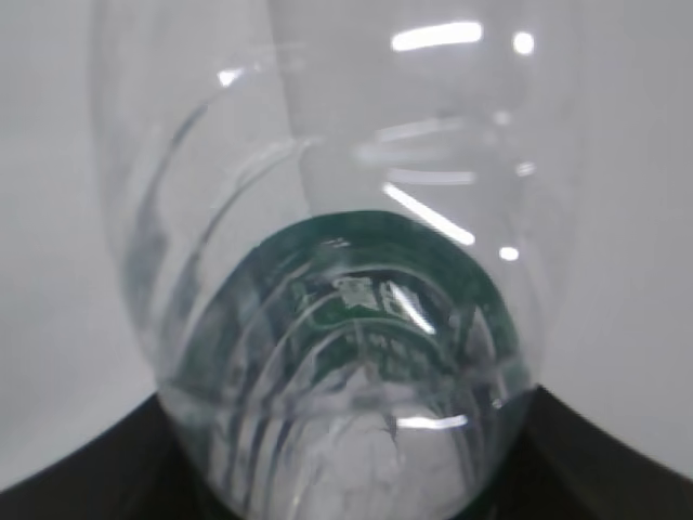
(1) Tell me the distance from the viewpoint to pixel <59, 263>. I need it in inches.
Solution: 11.9
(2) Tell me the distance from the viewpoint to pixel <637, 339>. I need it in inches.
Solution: 13.7
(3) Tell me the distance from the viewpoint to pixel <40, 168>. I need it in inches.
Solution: 11.9
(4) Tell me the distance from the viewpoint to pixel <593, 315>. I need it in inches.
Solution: 13.7
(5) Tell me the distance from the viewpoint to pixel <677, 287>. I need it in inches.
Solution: 13.7
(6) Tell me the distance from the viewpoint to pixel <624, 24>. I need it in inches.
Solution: 13.9
